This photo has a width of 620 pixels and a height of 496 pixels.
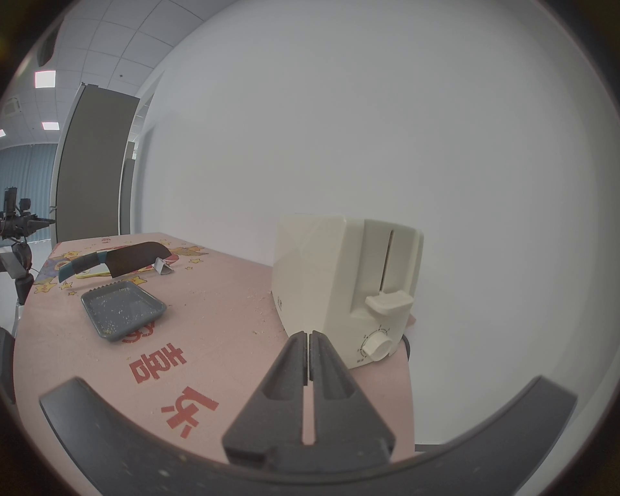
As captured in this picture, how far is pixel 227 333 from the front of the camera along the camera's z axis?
0.627 ft

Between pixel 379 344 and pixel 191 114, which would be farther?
pixel 191 114

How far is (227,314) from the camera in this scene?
0.232 m

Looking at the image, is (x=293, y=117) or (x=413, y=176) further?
(x=293, y=117)

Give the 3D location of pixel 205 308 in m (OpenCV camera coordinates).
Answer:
(-0.168, 0.099, 0.233)

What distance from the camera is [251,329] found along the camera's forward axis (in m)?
0.209

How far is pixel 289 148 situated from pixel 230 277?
1.251ft

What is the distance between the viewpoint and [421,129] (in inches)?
11.89

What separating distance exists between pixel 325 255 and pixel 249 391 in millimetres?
145

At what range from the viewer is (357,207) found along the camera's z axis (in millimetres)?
382

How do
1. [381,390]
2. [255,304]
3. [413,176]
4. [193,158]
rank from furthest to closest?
[193,158] > [413,176] > [255,304] > [381,390]

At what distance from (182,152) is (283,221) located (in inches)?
32.67

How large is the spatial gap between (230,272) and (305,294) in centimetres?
31.2

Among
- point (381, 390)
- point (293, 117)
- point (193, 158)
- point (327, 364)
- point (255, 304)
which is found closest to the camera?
point (327, 364)

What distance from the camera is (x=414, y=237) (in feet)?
0.518

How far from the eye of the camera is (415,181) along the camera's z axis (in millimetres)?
325

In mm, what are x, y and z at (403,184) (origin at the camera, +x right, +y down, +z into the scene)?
(212, -139, 336)

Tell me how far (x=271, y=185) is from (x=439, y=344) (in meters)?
0.637

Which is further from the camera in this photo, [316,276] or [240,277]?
[240,277]

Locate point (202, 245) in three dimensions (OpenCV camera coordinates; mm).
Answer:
(-435, -4, 610)

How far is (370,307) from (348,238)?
0.228ft

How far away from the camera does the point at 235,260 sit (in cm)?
50.3

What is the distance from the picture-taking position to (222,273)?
0.383 meters
